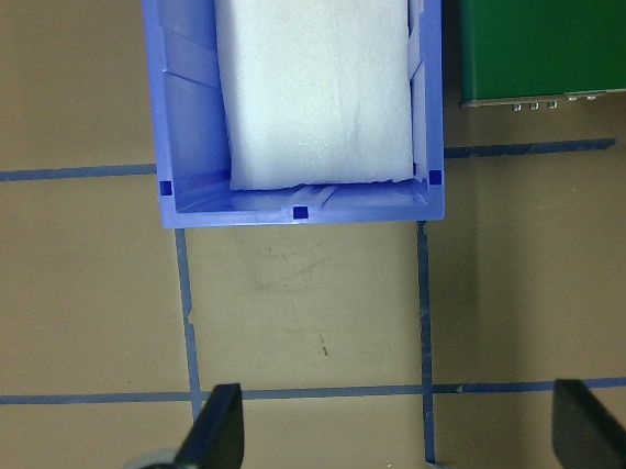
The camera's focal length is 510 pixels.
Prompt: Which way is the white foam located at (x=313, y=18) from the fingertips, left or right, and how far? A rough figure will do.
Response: left by 2 inches

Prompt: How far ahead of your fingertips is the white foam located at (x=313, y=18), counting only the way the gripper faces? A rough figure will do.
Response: 12 inches

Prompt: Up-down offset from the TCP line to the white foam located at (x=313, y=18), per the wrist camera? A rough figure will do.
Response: up by 8 inches

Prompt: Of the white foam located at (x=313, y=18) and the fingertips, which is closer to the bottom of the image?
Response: the fingertips

